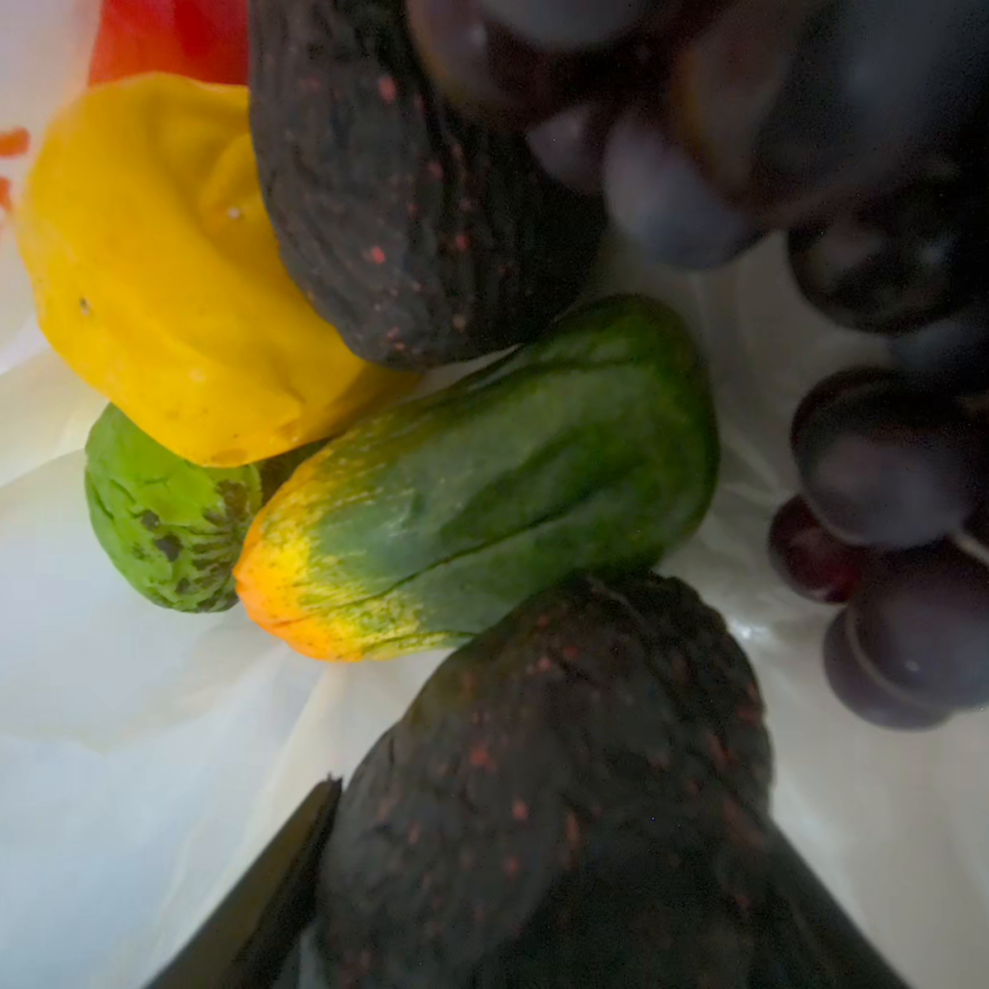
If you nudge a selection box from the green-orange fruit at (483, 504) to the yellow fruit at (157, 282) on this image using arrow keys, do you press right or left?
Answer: left
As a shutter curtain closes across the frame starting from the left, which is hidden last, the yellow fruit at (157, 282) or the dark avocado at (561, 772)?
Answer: the dark avocado
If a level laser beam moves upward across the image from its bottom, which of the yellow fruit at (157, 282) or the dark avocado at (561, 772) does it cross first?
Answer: the dark avocado
